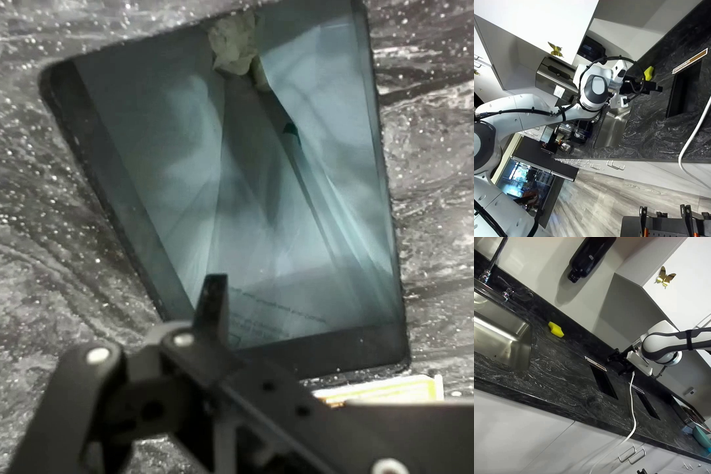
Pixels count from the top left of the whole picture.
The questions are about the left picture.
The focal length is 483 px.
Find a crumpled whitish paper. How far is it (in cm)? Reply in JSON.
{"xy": [235, 43], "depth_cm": 20.5}
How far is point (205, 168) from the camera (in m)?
0.239
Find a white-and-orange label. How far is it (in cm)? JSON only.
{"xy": [388, 389], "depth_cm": 33.7}
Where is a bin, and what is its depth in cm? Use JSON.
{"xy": [122, 191], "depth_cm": 24.6}
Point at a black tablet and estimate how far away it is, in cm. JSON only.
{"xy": [157, 132], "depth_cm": 22.8}
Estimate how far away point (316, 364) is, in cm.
32.4
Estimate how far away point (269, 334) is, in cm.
30.7
